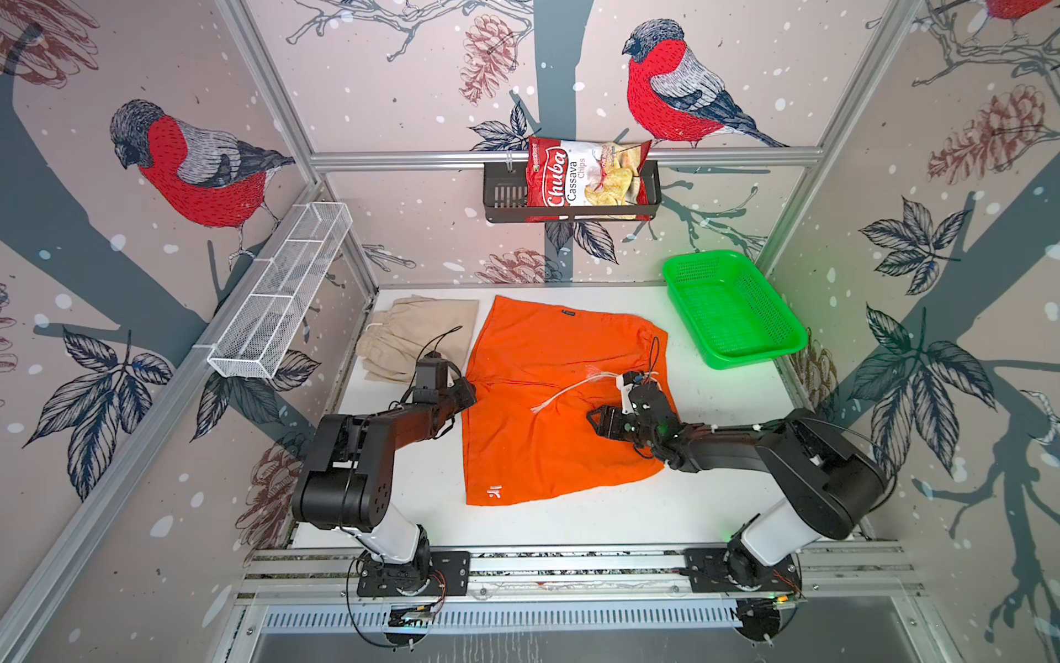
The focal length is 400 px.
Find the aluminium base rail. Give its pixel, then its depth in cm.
(620, 587), 73.3 cm
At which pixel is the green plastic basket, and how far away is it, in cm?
(716, 297), 120.1 cm
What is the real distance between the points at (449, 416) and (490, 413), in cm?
14.8
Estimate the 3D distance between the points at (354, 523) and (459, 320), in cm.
68.4
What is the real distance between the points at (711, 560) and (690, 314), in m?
0.548
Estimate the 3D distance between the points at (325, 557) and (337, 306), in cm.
60.9
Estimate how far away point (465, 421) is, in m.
0.945
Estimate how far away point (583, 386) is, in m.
0.987
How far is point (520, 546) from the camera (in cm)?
78.9
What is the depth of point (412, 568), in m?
0.641
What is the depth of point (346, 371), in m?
1.100
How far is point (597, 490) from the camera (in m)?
0.848
